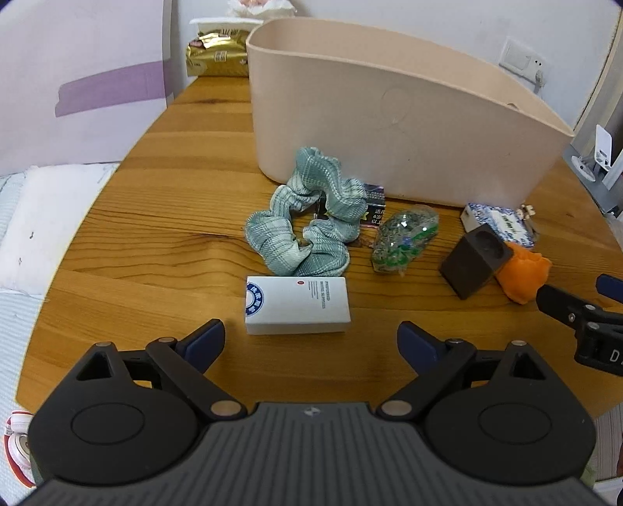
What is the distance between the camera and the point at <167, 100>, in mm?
521 mm from the camera.

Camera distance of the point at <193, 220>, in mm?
It's roughly 212 mm from the lens.

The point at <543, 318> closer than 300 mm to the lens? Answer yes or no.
Yes.

